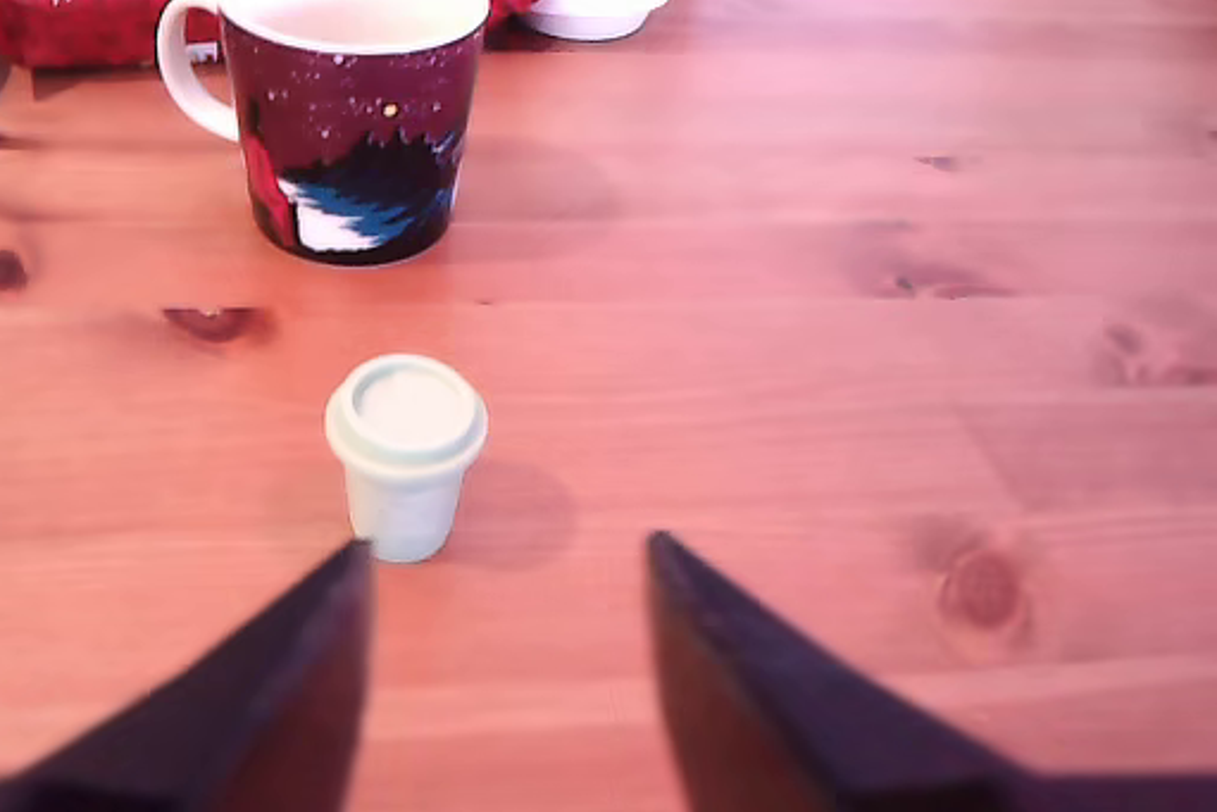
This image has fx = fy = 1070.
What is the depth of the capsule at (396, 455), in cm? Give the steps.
Physical size ≈ 3.4 cm
Edges: (325, 428), (463, 481)
Size in the image = √((463 − 325)² + (481 − 428)²) = 148 px
Distance = focal length × physical size / size in the image = 1070 × 3.4 / 148 = 24.6 cm
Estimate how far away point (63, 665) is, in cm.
23.7
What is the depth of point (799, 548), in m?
0.28
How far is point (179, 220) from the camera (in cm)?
36.9
